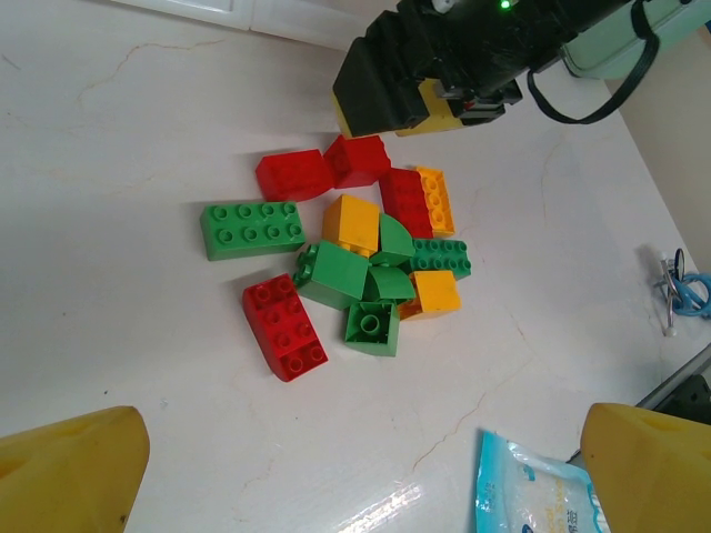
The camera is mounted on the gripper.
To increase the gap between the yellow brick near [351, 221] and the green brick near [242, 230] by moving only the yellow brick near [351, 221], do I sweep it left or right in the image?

Right

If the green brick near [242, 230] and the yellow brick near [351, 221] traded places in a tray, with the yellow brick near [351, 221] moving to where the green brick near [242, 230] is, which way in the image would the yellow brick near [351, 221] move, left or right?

Left

